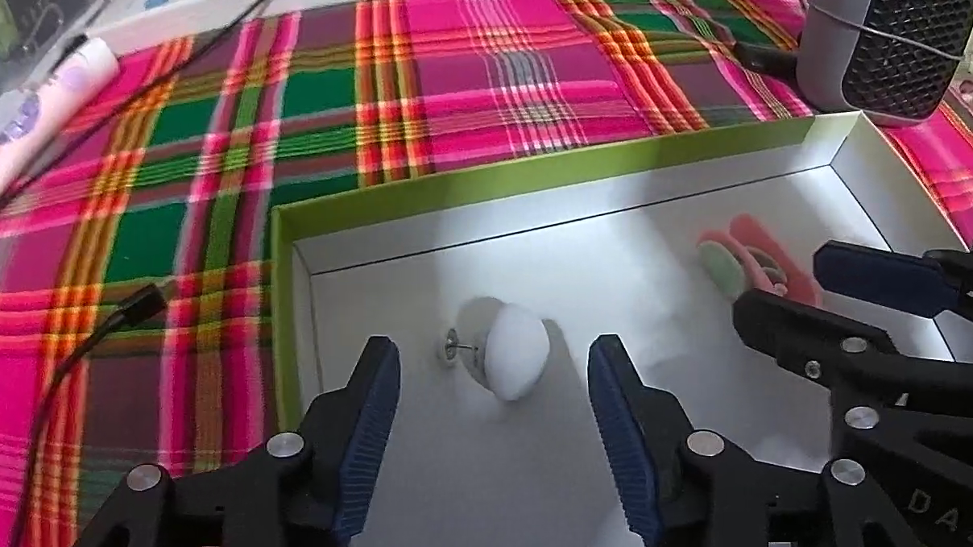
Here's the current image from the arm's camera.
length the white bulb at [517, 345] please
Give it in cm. 2.4cm
